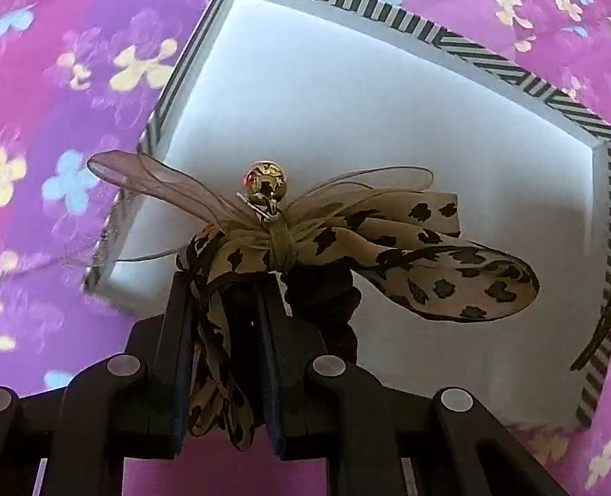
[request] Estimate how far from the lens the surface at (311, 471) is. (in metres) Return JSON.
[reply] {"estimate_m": 0.224}
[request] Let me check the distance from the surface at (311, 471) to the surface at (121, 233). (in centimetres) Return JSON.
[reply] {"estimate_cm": 17.4}
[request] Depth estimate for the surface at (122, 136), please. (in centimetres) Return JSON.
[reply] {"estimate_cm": 23.3}
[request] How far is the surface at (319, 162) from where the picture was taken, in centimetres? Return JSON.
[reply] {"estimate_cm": 24.8}
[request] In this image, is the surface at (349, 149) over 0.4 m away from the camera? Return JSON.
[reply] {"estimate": false}
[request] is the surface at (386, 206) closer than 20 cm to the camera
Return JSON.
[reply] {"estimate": true}
